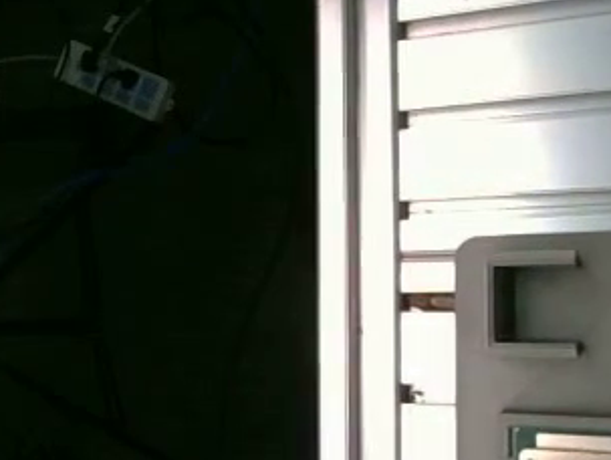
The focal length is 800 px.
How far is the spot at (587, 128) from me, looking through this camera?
301 mm

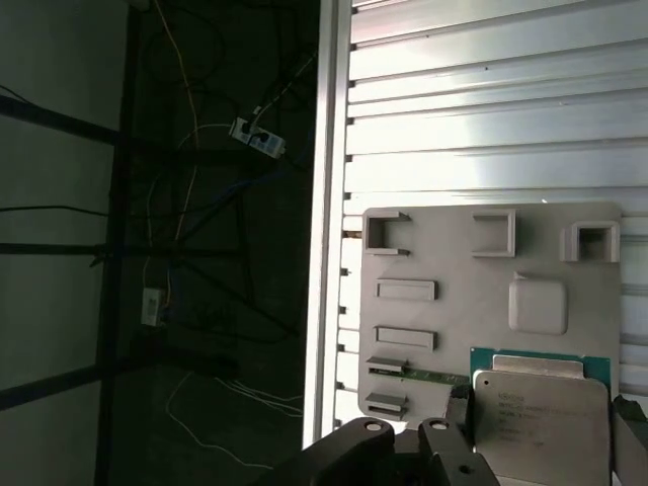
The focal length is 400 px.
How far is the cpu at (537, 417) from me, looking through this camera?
145 mm

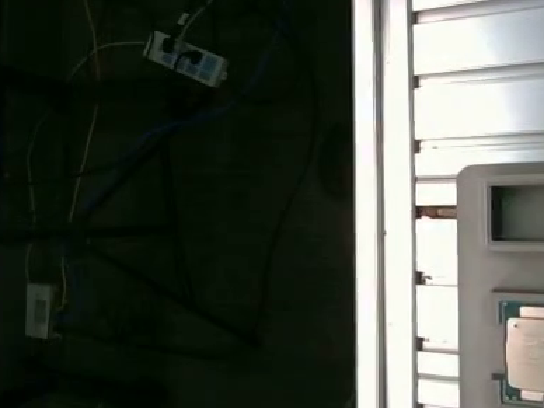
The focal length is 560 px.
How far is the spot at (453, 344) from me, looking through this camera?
302 mm

